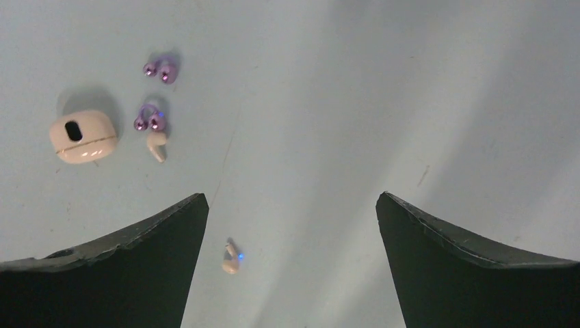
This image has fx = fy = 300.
[request] Would a gripper nudging the white earbud @ <156, 137> straight to the image's closest side edge push it left or right?
[reply] Left.
[request] If the image is revealed gradually from the bottom up, which of the lavender earbud @ <163, 65> or the white earbud @ <156, 137> appears first?
[reply] The white earbud.
[request] Sharing only one half of the picture, right or left, which half would mostly leave out the white earbud @ <156, 137>?
[reply] Right.
